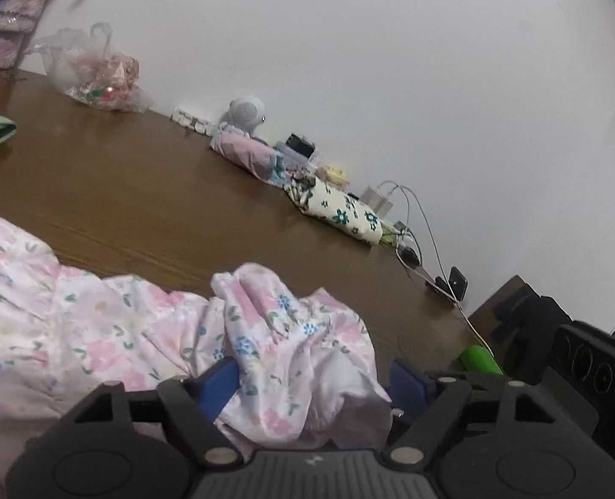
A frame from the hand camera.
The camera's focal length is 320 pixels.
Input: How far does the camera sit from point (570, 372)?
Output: 14.0 centimeters.
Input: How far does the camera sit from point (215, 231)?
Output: 32.8 centimeters.
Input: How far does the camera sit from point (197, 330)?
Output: 16.5 centimeters.
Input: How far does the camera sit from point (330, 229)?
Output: 57.7 centimeters.
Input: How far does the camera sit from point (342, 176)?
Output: 79.5 centimeters.
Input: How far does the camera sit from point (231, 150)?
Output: 56.8 centimeters.
